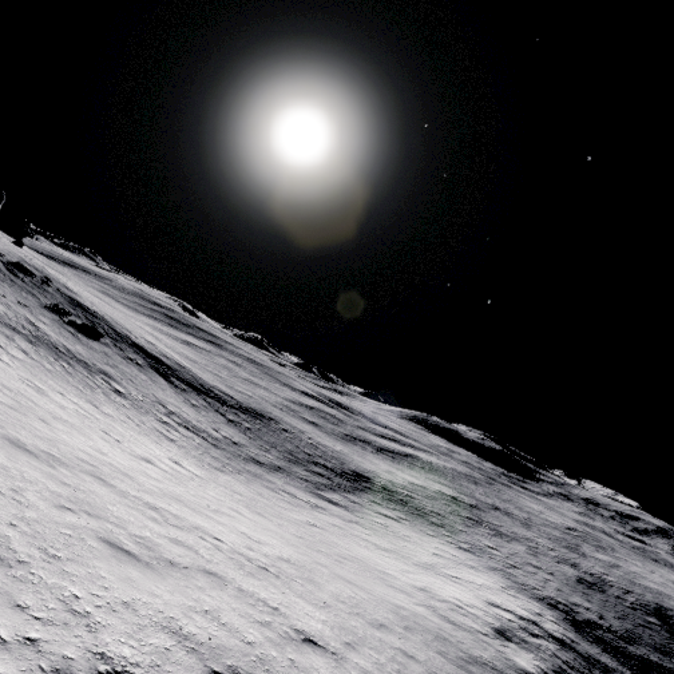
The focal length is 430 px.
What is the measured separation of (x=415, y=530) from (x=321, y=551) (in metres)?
18.8

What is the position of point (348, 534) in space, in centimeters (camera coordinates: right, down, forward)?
(67, 1104, 2334)

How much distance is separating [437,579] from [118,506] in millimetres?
18266

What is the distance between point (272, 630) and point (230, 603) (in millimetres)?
830

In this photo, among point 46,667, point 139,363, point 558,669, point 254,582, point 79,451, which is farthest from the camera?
point 139,363

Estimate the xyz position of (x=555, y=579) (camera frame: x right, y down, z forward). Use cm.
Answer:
(1943, 2168, 3603)

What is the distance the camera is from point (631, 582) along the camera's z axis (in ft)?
152

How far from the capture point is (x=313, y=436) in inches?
2088

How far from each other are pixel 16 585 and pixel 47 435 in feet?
26.7

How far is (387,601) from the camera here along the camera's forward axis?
13343 mm

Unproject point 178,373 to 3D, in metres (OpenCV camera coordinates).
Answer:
(-16.09, 4.00, 44.83)

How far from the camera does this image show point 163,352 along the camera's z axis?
50211mm

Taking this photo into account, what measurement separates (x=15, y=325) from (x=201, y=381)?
23.1 meters

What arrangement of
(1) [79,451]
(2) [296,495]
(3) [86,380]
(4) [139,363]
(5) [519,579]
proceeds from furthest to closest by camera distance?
(4) [139,363] > (5) [519,579] > (2) [296,495] > (3) [86,380] > (1) [79,451]

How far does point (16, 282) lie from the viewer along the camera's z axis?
113ft

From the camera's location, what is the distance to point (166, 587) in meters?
6.57

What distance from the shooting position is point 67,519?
7086 millimetres

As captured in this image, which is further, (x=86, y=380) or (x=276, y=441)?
(x=276, y=441)

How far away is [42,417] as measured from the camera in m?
13.5

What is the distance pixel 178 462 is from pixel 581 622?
2961 centimetres

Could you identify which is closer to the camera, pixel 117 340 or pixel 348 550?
pixel 348 550

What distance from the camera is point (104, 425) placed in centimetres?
1801

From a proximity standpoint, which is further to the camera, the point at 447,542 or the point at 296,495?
the point at 447,542
